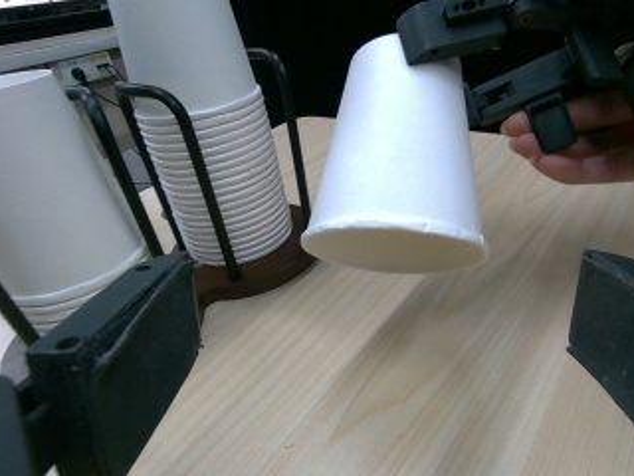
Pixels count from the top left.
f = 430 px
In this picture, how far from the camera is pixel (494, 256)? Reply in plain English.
Along the camera's viewing axis, pixel (494, 256) is 26.6 cm out.
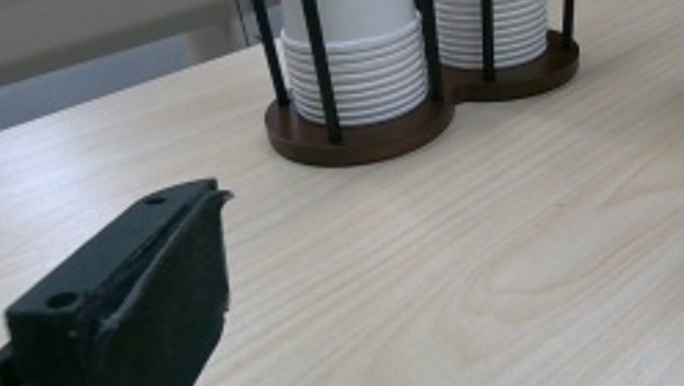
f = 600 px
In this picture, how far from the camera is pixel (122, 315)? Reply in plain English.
Along the camera's viewing axis, pixel (122, 315) is 7.1 cm out.
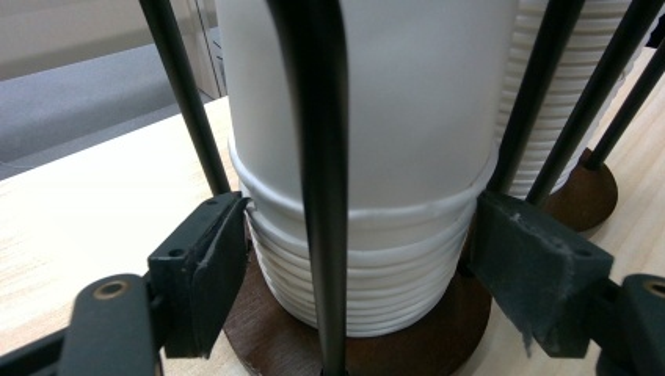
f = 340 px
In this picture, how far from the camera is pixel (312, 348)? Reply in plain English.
Along the camera's viewing axis, pixel (312, 348) is 10.9 cm out.
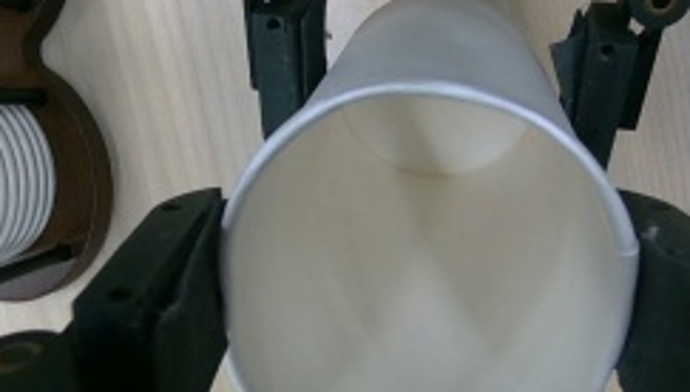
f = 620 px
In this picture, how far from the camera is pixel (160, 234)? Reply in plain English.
Along the camera's viewing axis, pixel (160, 234) is 8.1 cm out.
